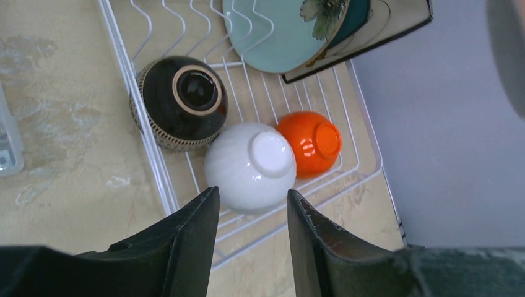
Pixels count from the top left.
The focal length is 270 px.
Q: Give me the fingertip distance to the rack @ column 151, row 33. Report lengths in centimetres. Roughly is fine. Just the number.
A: 30
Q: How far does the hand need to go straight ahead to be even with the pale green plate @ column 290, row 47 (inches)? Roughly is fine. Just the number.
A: 10
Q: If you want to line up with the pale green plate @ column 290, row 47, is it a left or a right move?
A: right
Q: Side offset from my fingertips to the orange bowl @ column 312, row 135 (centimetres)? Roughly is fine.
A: right by 7
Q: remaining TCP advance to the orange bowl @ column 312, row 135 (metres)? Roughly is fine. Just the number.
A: 0.18
